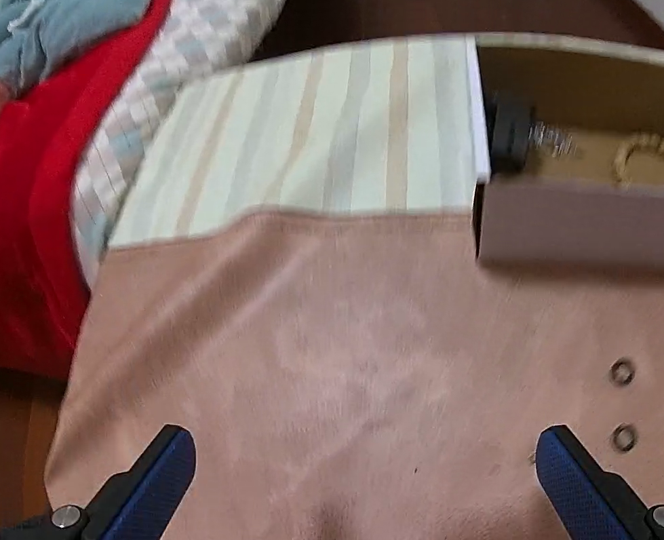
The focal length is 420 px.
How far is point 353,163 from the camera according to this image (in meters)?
0.276

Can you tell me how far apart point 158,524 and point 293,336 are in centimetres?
15.2

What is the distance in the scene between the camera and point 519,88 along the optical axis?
23.7 cm

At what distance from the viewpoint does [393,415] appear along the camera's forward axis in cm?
19.4

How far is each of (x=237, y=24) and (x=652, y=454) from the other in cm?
60.7

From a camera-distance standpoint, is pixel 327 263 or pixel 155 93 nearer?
pixel 327 263

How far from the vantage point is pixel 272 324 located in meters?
0.234

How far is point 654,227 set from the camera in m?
0.159

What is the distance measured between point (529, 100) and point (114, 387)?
0.331 metres

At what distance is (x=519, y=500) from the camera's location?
157mm

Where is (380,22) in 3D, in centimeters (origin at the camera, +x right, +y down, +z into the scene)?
(14.5, -82.6, 120.2)

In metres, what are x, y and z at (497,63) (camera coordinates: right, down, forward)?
(0.101, -0.133, 0.225)

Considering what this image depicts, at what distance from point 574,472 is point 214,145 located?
13.29 inches

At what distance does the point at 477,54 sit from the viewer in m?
0.223

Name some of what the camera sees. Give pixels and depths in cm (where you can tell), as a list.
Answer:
- black band [510, 131]
- wooden bead bracelet [659, 162]
- bed [22, 118]
- pink cloth [361, 376]: 20.8 cm
- white cardboard box [625, 226]: 16.5 cm

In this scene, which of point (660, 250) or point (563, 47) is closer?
point (660, 250)

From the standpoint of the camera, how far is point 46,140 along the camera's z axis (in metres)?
0.336

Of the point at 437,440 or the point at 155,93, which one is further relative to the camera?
the point at 155,93
